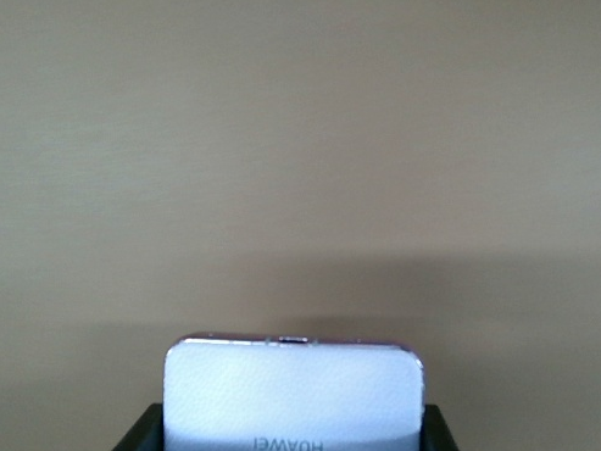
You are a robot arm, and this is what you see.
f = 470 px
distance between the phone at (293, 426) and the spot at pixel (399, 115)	15.4 centimeters
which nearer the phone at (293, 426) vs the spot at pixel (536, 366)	The phone at (293, 426)
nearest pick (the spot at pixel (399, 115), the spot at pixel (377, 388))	The spot at pixel (377, 388)
